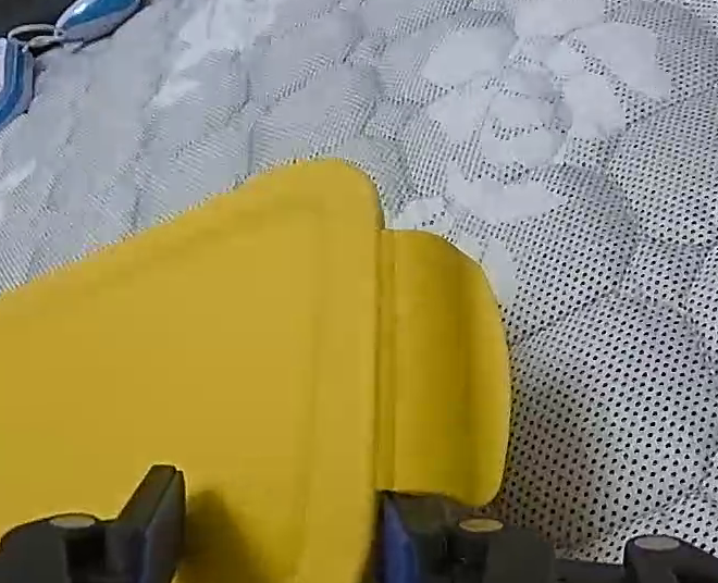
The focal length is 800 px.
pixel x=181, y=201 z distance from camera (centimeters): 40.6
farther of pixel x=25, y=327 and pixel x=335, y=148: pixel x=335, y=148
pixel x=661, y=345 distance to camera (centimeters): 22.2
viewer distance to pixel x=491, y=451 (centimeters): 14.6
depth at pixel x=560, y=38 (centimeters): 34.4
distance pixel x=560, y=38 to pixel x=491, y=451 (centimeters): 25.3
